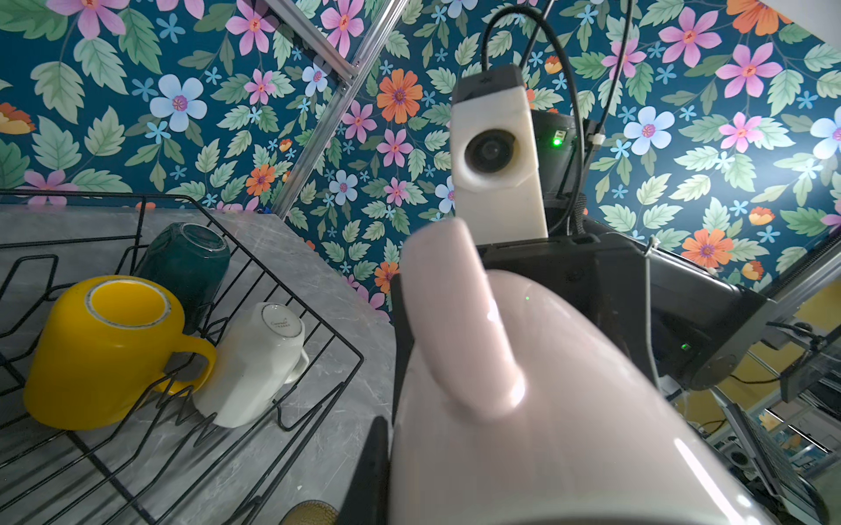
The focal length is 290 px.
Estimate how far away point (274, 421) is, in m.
0.381
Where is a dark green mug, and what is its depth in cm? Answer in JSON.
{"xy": [185, 261], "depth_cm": 30.6}
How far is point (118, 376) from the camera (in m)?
0.228
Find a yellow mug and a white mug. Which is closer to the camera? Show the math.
Yellow mug: pixel (112, 336), depth ≈ 21.5 cm
White mug: pixel (261, 356), depth ≈ 28.5 cm
Comparison: 21.5 < 28.5
Closer: yellow mug
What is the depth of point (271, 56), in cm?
55.2
